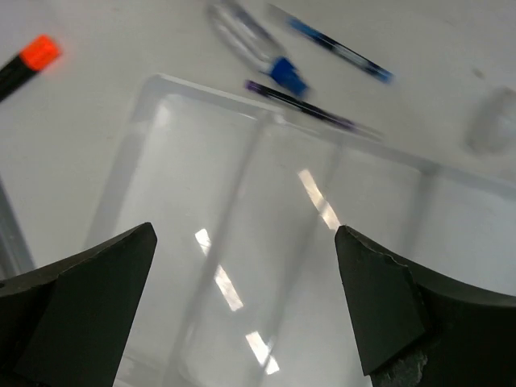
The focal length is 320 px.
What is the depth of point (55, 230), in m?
0.34
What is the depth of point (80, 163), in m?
0.34
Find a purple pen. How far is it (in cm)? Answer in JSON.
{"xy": [269, 93], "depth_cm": 30.9}
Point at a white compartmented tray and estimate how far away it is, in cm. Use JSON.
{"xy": [246, 193], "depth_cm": 30.6}
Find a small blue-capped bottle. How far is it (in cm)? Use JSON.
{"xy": [239, 30], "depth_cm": 29.9}
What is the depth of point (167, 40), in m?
0.33
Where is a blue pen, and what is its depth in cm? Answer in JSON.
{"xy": [276, 12], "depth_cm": 31.9}
